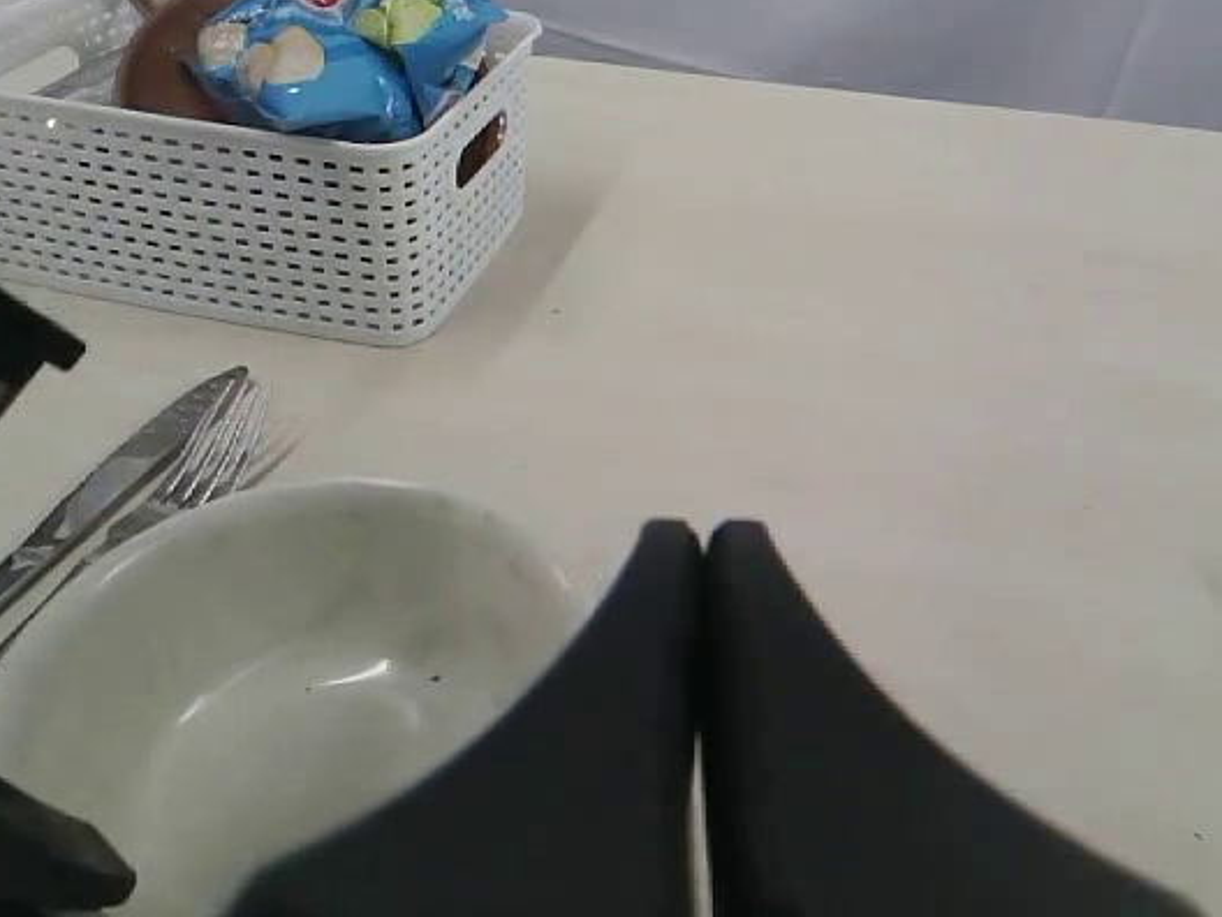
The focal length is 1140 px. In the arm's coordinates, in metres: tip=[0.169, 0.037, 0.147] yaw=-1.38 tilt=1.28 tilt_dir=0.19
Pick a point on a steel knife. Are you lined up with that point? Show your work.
Steel knife: at (98, 487)
Where the gripper would land, going straight down: below the picture
Offset right in the picture: about -0.189 m
Offset up in the picture: about 0.194 m
Picture right, in the arm's axes = (cos(yaw), sin(yaw)) = (cos(-1.38), sin(-1.38)) = (0.190, -0.982)
Picture up, in the arm's axes = (-sin(yaw), cos(yaw)) = (0.982, 0.190)
Move = offset right * picture right + offset up * picture up = -0.189 * (0.190, -0.982) + 0.194 * (0.982, 0.190) = (0.155, 0.222) m
Goal = tip + move = (0.169, 0.037) + (0.155, 0.222) = (0.324, 0.259) m
Distance to move = sqrt(0.155^2 + 0.222^2) = 0.271 m
Lined up (within 0.02 m)? 0.271 >= 0.02, so no
